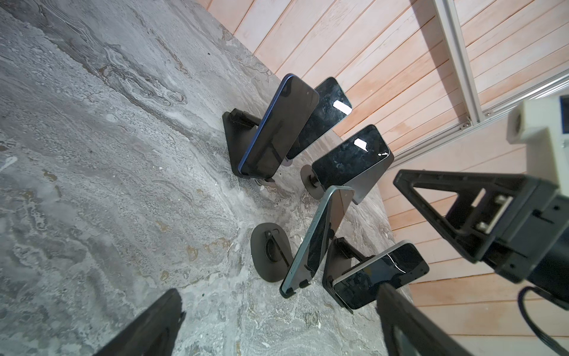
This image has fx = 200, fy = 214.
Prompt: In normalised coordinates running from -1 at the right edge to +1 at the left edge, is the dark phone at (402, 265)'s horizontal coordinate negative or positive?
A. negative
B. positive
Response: A. negative

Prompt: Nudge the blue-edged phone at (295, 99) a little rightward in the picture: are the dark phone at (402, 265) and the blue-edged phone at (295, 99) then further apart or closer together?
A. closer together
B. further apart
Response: A. closer together

